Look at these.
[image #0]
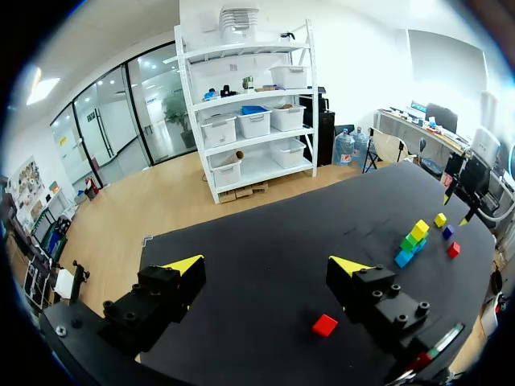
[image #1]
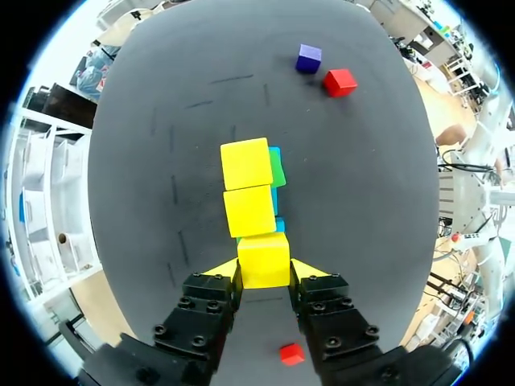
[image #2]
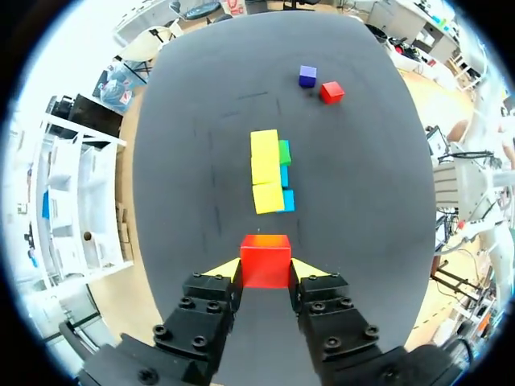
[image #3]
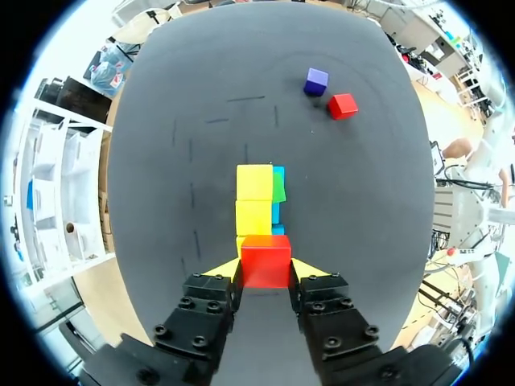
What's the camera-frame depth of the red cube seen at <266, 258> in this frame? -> 10.0 cm
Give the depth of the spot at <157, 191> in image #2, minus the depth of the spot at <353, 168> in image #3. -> 6.8 cm
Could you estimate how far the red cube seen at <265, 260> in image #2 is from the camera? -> 9.8 cm
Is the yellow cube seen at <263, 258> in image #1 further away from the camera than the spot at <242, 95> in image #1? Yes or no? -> No
